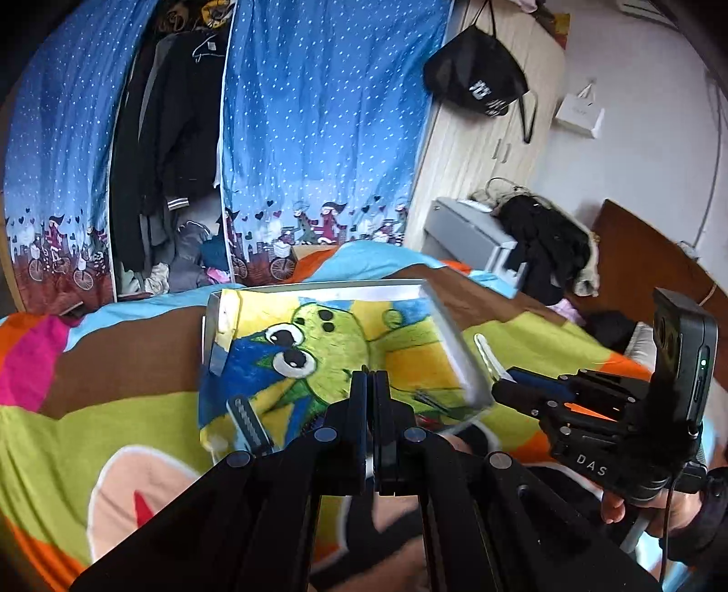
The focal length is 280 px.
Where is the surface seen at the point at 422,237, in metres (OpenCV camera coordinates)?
(0.236, -0.289, 1.123)

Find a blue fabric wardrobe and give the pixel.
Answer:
(328, 137)

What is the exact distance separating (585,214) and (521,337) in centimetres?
97.9

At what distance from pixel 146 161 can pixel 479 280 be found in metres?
1.016

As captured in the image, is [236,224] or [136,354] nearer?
[136,354]

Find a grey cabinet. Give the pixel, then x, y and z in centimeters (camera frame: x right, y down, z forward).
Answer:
[469, 232], at (34.1, -24.3, 85.2)

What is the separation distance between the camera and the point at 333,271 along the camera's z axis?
22.66 inches

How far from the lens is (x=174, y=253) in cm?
94.4

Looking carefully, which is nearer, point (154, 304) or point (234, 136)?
point (154, 304)

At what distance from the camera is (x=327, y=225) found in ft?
2.857

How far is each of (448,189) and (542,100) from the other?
72.1cm

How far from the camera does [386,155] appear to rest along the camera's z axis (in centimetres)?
77.8

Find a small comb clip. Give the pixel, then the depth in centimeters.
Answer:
(250, 421), 19.6 centimeters

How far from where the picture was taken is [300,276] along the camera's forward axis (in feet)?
2.259

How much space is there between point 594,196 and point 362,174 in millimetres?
1062

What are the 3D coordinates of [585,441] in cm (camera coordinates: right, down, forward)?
(12.4, 7.6, 10.7)

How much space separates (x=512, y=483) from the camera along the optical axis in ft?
0.180

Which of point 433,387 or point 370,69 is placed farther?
point 370,69

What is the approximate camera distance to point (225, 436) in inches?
8.99

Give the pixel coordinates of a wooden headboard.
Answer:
(646, 260)

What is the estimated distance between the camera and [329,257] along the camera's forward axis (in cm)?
61.1

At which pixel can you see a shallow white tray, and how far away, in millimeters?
(469, 360), 387 millimeters
